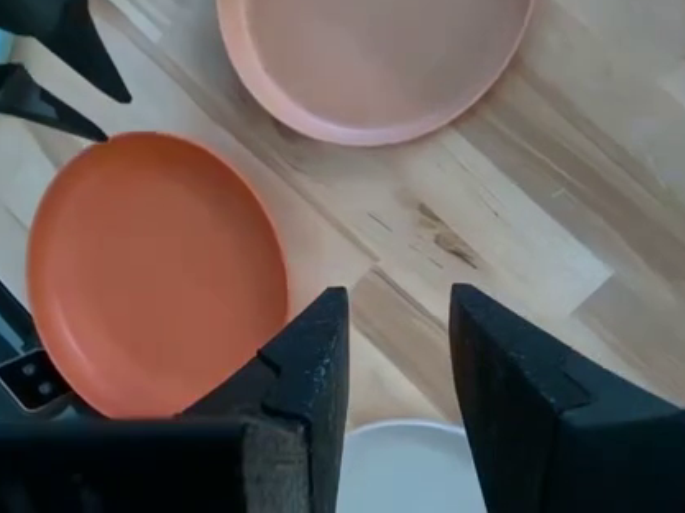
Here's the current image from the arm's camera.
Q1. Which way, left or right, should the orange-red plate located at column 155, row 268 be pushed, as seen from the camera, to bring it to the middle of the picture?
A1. right

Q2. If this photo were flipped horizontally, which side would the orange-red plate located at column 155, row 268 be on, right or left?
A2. right

